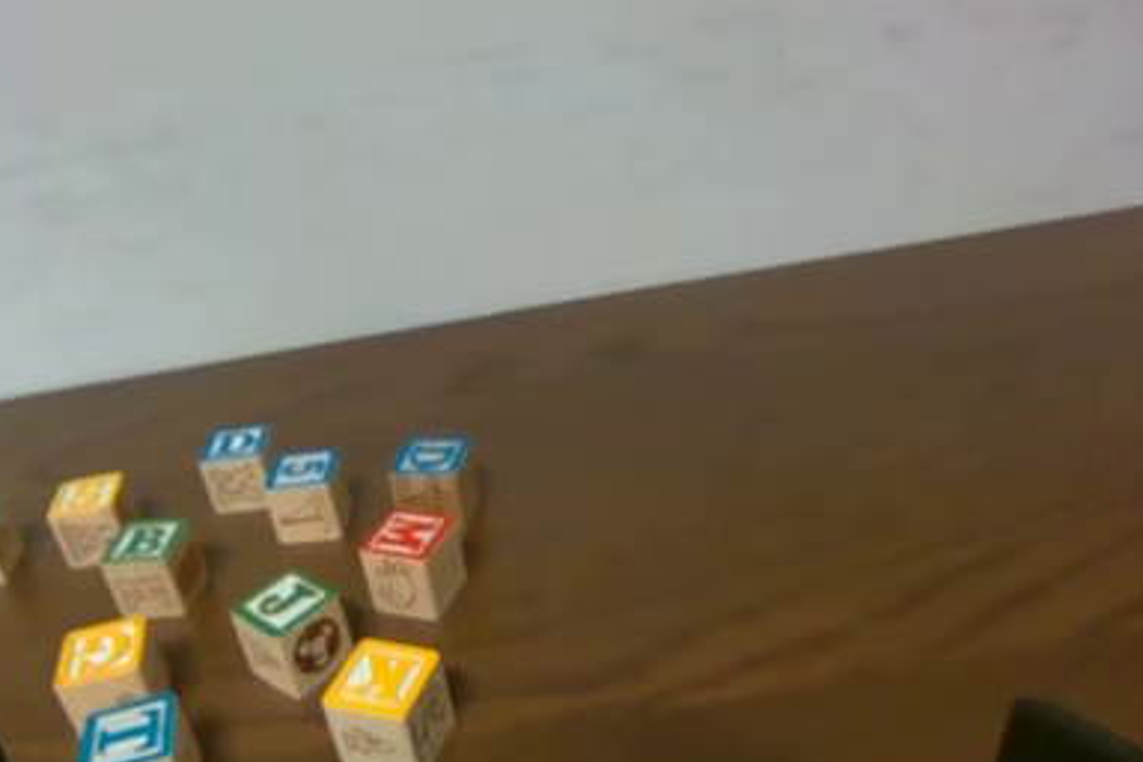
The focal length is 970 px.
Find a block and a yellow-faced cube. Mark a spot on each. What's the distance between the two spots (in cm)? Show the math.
Block: at (388, 695), depth ≈ 30.2 cm
Yellow-faced cube: at (111, 671), depth ≈ 33.2 cm
Difference across the image ≈ 9.8 cm
Depth difference = 33.2 − 30.2 = 3.0 cm
Straight-line distance = √(difference across the image² + depth difference²) = √(9.8² + 3.0²) = 10.2 cm
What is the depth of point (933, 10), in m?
0.545
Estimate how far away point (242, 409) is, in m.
0.559
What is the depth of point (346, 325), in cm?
62.1
